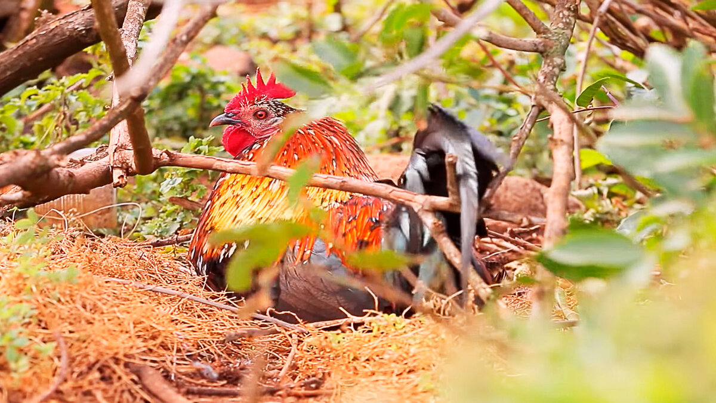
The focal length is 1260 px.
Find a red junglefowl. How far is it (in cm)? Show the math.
Pixel: (341, 208)
Opposite edges: (206, 203), (477, 203)
Size in pixels = 477 - 206 = 271 px
True size ≈ 27.6 cm
Depth = focal length × true size / size in pixels = 1260 × 27.6 / 271 = 128.3 cm
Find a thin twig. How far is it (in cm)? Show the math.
Pixel: (204, 302)
Opposite edges: (104, 278), (306, 331)
Size in pixels = √((306 - 104)² + (331 - 278)²) = 209 px
True size ≈ 19.4 cm
Depth = focal length × true size / size in pixels = 1260 × 19.4 / 209 = 117.0 cm
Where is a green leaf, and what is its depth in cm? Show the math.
Pixel: (591, 254)
Opposite edges: (538, 260), (643, 251)
Size in pixels = √((643 - 538)² + (260 - 251)²) = 105 px
True size ≈ 6.9 cm
Depth = focal length × true size / size in pixels = 1260 × 6.9 / 105 = 82.8 cm
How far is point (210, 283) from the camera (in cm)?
131.0
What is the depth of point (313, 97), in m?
0.907
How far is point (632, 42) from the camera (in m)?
1.588
